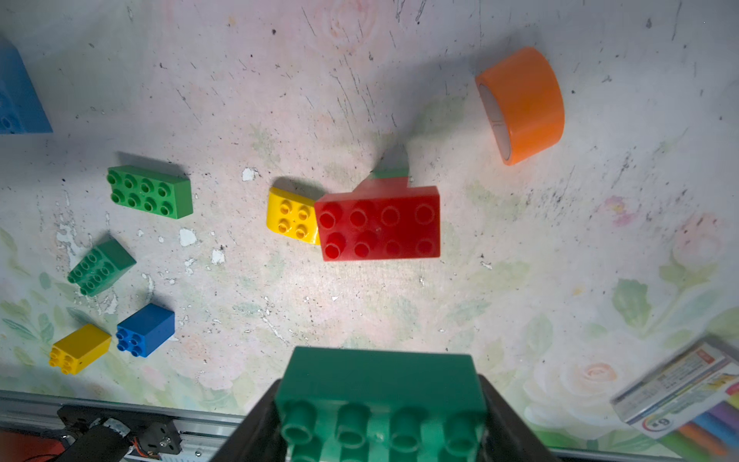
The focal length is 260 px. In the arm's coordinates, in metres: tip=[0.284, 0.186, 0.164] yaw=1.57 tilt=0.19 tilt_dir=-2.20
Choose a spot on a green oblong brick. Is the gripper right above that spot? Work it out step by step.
Green oblong brick: pixel (380, 380)
Going straight down, the gripper lands at: (374, 387)
Gap right in the picture ≈ 0.003 m
Gap up in the picture ≈ 0.013 m
Picture right, in the arm's axes = (cos(yaw), sin(yaw)) = (cos(1.57), sin(1.57)) = (0.001, 1.000)
Picture up, in the arm's axes = (-sin(yaw), cos(yaw)) = (-1.000, 0.001)
Move = gap right × picture right + gap up × picture up = 0.003 × (0.001, 1.000) + 0.013 × (-1.000, 0.001) = (-0.013, 0.003) m
Target = tip + move = (0.284, 0.186) + (-0.013, 0.003) = (0.271, 0.189) m
Distance to move = √((-0.013)² + 0.003²) = 0.013 m
Lined up (within 0.02 m)? 0.013 < 0.02, so yes
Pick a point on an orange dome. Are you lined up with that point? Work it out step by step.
Orange dome: pixel (519, 104)
Going straight down, the gripper lands at: (374, 387)
Gap right in the picture ≈ 0.071 m
Gap up in the picture ≈ 0.098 m
Picture right, in the arm's axes = (cos(yaw), sin(yaw)) = (cos(1.57), sin(1.57)) = (0.001, 1.000)
Picture up, in the arm's axes = (-sin(yaw), cos(yaw)) = (-1.000, 0.001)
Move = gap right × picture right + gap up × picture up = 0.071 × (0.001, 1.000) + 0.098 × (-1.000, 0.001) = (-0.098, 0.071) m
Target = tip + move = (0.284, 0.186) + (-0.098, 0.071) = (0.186, 0.257) m
Distance to move = √((-0.098)² + 0.071²) = 0.121 m
Lined up (within 0.02 m)? 0.121 ≥ 0.02, so no
